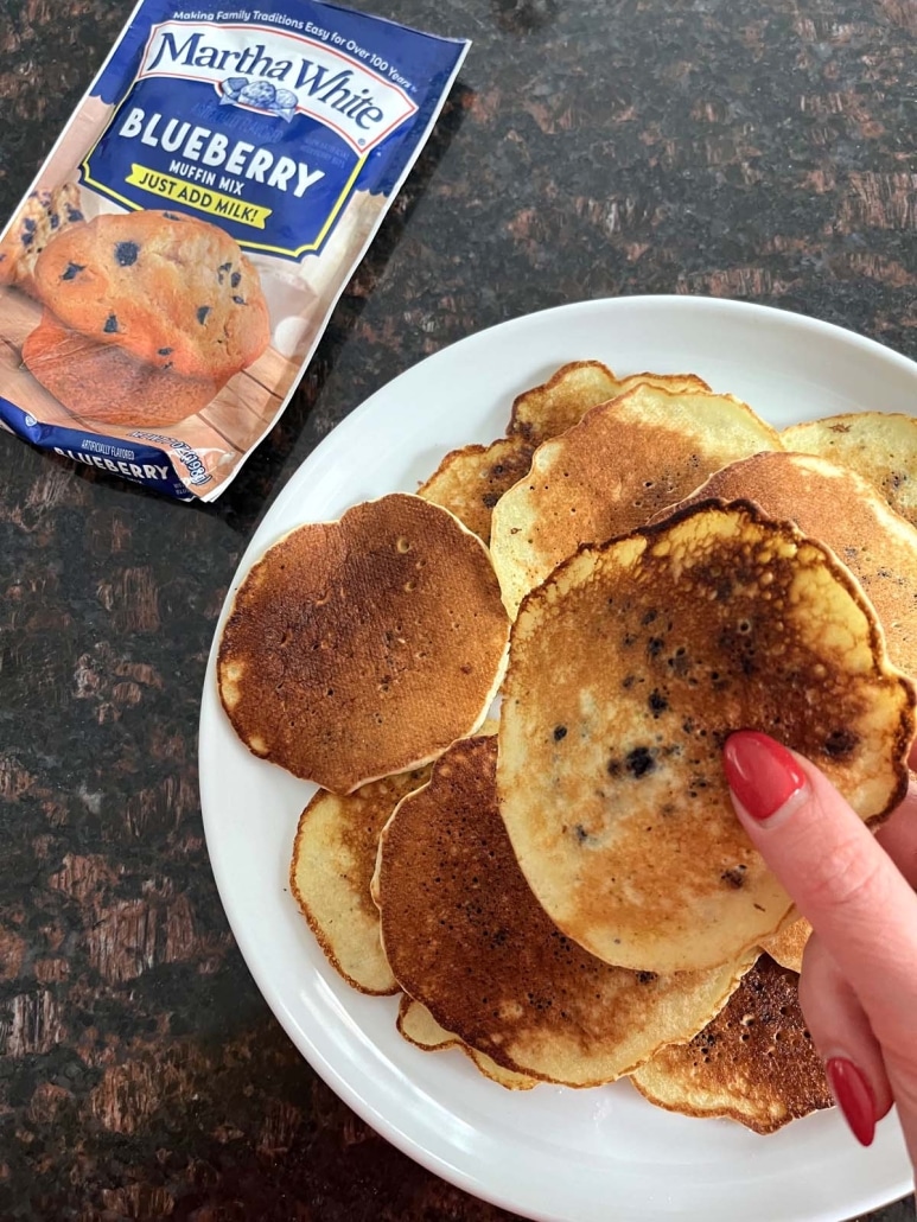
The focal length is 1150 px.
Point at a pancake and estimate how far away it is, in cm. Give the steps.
Pixel: (513, 942)
Edges: (388, 825), (637, 1063)
Span in the image = √((637 − 388)² + (1063 − 825)²) = 344 px
True span ≈ 10.2 cm
Distance = focal length × true span / span in the image = 1150 × 10.2 / 344 = 34.1 cm
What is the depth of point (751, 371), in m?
0.373
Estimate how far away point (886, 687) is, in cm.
26.4
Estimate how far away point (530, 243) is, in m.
0.414
